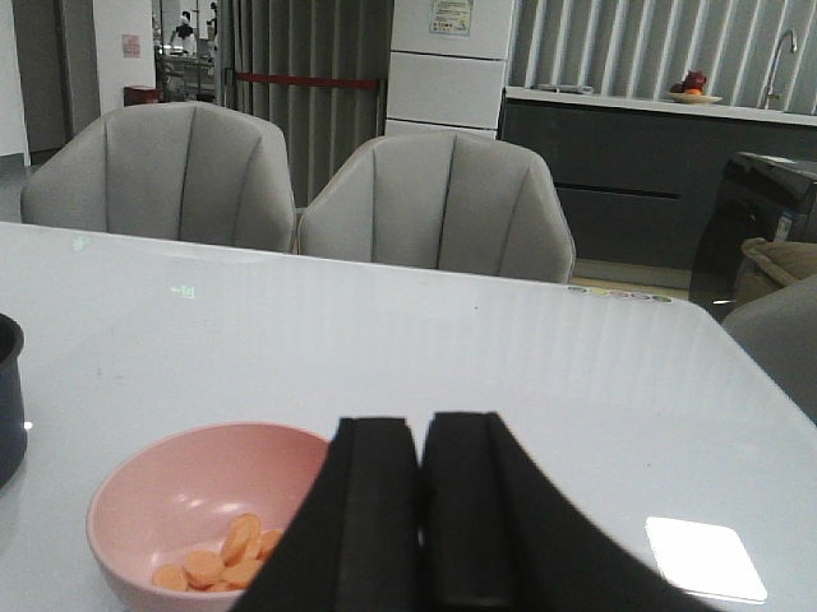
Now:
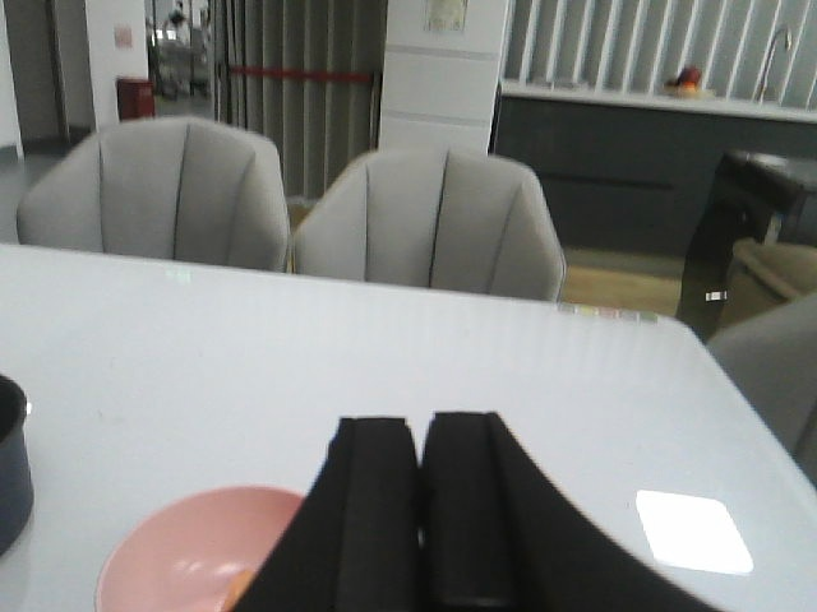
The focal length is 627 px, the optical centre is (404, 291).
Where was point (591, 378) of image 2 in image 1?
[605, 348]
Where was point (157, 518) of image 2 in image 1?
[156, 450]
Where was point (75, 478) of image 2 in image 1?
[72, 427]
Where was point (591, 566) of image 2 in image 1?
on the gripper
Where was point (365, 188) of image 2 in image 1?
[372, 171]
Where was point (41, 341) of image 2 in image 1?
[41, 304]
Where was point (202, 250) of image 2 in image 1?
[206, 235]
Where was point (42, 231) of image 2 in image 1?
[46, 212]
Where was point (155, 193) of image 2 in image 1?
[159, 177]
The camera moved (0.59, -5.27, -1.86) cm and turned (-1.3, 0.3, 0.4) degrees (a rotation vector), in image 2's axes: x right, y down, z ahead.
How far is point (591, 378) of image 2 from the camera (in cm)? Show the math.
Match in image 1: (605, 348)
Lens distortion: small
Corrected for the turn = (605, 348) rotated by (1.3, -0.3, -0.4) degrees = (601, 332)
Shift in y = 332 - 378 = -46 px
Pixels from centre = 332 - 291 = 41 px
Depth = (focal length * move down - pixels from centre * move ahead) / shift = (627 * (-5.27) - 41 * (-1.86)) / (-46) = (-3304.29 - (-76.26)) / (-46) = -3228.03 / (-46) = 70.2 cm
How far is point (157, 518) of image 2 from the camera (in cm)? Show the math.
Match in image 1: (156, 450)
Lens distortion: small
Corrected for the turn = (156, 450) rotated by (1.3, -0.3, -0.4) degrees = (155, 437)
Shift in y = 437 - 518 = -81 px
Pixels from centre = 437 - 291 = 146 px
Depth = (focal length * move down - pixels from centre * move ahead) / shift = (627 * (-5.27) - 146 * (-1.86)) / (-81) = (-3304.29 - (-271.56)) / (-81) = -3032.73 / (-81) = 37.4 cm
